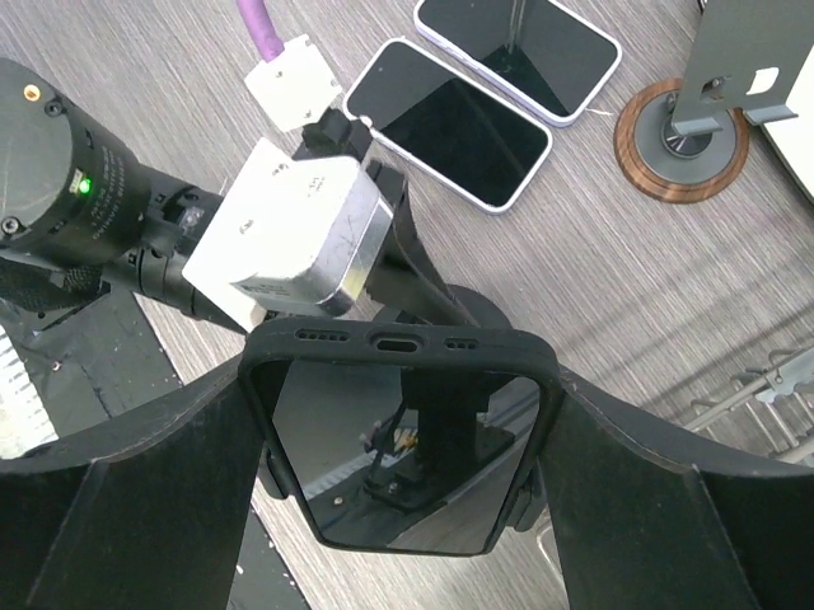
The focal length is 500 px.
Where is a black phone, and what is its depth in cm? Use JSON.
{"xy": [405, 428], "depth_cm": 12.2}
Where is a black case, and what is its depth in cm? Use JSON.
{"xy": [344, 342], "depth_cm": 10.8}
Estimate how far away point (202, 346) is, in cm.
37.4
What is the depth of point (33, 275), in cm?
20.9
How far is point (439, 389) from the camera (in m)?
0.111
